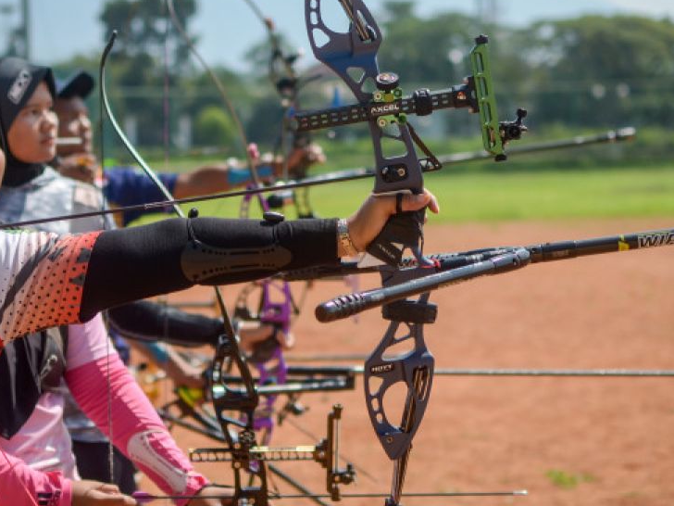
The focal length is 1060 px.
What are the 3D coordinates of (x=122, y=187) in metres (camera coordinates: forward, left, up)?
(4.46, 0.91, 0.28)

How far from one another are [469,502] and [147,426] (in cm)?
405

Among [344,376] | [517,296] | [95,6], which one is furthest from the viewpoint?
[517,296]

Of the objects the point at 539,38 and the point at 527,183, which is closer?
the point at 527,183

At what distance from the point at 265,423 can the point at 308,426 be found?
345cm

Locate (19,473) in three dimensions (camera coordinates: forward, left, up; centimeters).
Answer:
(222, 67, -47)

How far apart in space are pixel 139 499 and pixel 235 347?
0.45 m

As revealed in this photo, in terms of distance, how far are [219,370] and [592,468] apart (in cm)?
448

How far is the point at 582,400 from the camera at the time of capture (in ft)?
28.1

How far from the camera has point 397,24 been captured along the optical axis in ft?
186

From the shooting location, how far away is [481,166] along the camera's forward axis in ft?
126

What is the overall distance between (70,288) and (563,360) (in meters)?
8.33

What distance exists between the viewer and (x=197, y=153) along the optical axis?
581cm

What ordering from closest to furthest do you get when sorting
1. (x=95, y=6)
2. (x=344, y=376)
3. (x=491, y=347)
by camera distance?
(x=344, y=376), (x=95, y=6), (x=491, y=347)

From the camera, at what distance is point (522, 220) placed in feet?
75.8

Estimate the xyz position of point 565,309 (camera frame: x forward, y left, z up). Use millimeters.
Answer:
(12714, -2681, -657)

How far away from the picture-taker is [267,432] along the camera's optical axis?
4.19 metres

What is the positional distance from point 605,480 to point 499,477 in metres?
0.62

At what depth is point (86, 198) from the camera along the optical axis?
140 inches

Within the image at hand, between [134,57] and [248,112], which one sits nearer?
[134,57]

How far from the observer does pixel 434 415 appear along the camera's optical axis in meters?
8.16

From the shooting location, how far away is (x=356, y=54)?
7.35ft
